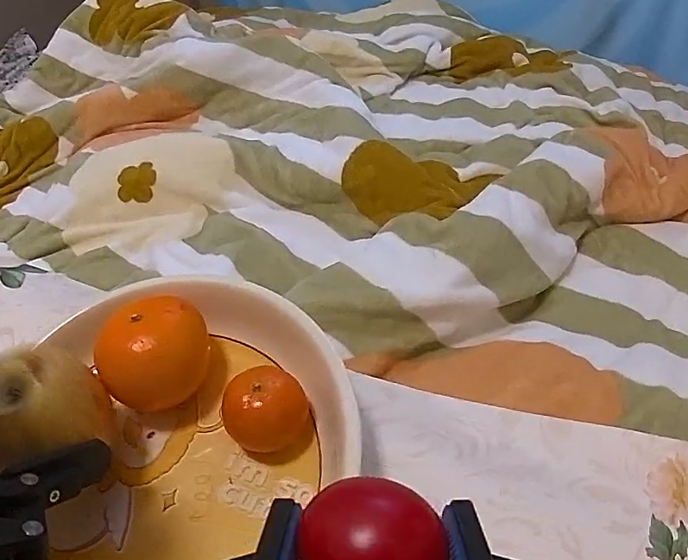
1. between pixel (110,108) and pixel (602,457) which is further from camera
pixel (110,108)
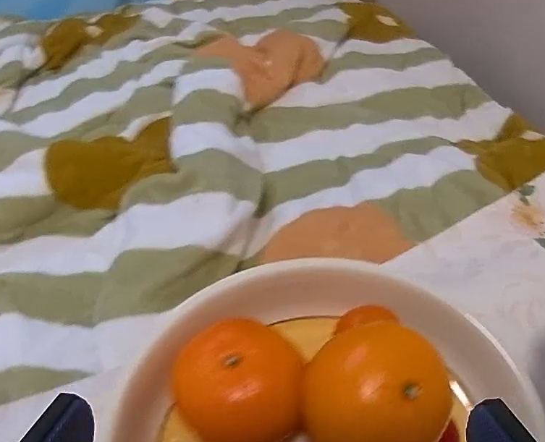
2. between pixel (535,1) and pixel (465,61) which is further from camera
pixel (465,61)
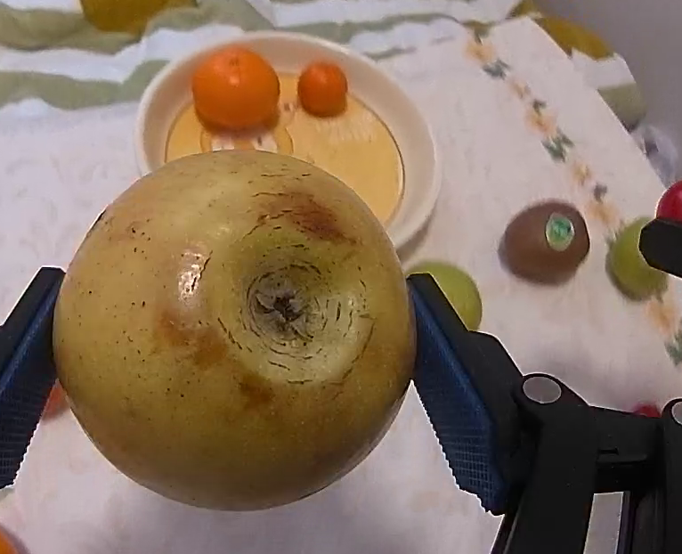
3. between pixel (19,198) and pixel (284,199) which is further from camera
pixel (19,198)
